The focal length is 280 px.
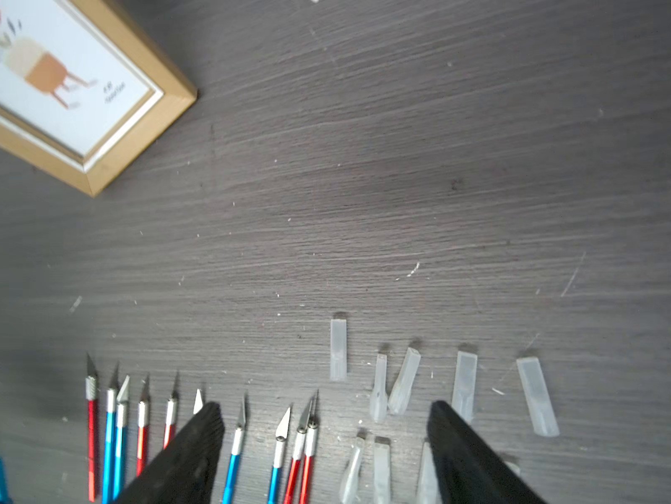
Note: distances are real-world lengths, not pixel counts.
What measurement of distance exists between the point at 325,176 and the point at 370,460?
0.667 ft

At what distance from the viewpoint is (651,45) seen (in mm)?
167

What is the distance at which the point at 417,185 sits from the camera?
0.662 ft

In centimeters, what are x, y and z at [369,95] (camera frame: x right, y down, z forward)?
(2.5, -10.9, 21.2)

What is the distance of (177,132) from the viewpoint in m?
0.263

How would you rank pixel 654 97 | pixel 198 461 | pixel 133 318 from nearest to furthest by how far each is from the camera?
pixel 198 461
pixel 654 97
pixel 133 318

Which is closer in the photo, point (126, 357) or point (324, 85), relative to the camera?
point (324, 85)

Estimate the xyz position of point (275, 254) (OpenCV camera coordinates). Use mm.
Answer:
(-50, 2, 233)

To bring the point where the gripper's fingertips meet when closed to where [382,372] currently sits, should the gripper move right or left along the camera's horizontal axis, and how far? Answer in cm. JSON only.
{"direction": "right", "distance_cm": 3.5}

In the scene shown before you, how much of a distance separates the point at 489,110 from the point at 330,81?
117 mm

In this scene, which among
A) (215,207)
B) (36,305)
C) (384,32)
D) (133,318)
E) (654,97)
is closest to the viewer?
(654,97)

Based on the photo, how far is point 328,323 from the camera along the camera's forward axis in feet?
0.719

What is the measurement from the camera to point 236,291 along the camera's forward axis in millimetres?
243

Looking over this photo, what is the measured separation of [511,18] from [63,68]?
317mm

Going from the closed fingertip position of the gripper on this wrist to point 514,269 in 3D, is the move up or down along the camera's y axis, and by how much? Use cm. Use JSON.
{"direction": "up", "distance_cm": 4.1}

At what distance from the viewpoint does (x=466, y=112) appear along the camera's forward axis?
0.194 metres

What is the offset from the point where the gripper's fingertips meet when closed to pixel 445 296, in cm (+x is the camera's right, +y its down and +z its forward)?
(7.6, -2.3, 10.1)

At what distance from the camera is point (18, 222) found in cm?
33.0

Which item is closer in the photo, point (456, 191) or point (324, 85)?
point (456, 191)

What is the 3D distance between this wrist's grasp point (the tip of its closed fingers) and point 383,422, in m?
0.134

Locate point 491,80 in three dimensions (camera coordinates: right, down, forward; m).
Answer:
(0.104, -0.106, 0.190)

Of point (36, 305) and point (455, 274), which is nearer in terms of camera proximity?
point (455, 274)

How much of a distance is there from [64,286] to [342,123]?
13.52 inches

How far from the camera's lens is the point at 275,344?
232mm

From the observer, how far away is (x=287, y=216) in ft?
0.754

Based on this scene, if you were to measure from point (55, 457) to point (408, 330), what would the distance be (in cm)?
41.7

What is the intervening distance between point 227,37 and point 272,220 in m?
0.159
